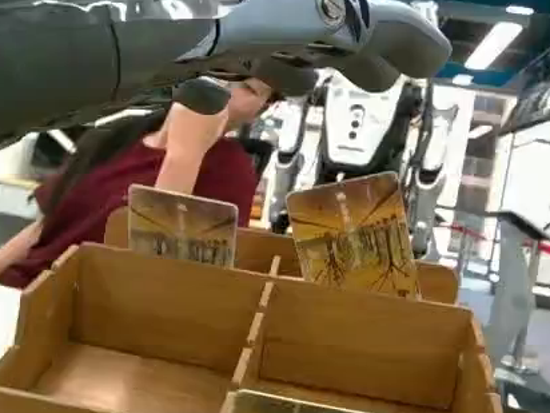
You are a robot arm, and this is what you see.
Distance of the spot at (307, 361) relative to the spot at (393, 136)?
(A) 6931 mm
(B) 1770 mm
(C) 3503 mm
(B) 1770 mm
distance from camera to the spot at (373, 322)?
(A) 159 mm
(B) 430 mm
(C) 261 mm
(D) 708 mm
(C) 261 mm
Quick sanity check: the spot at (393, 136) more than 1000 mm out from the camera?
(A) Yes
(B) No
(A) Yes
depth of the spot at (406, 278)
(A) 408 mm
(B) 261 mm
(B) 261 mm
